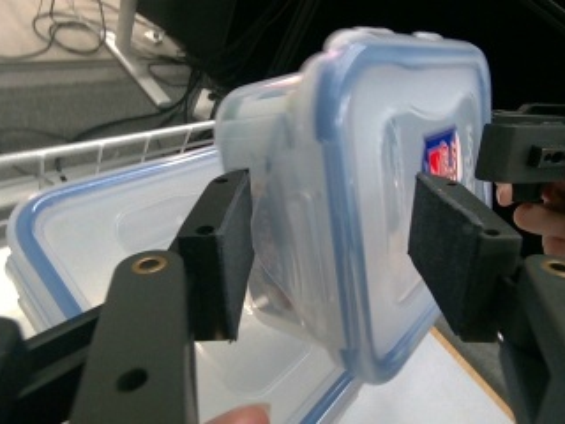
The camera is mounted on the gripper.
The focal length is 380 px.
container visible?
=> Yes
Tell me how much more distant the point at (230, 387) is than the point at (350, 126). Report lengths in inches. Reply in plain English.
=> 1.0 in.
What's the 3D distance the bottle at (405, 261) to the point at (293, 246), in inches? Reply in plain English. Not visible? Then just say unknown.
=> unknown
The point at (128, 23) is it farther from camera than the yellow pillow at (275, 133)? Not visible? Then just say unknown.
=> unknown
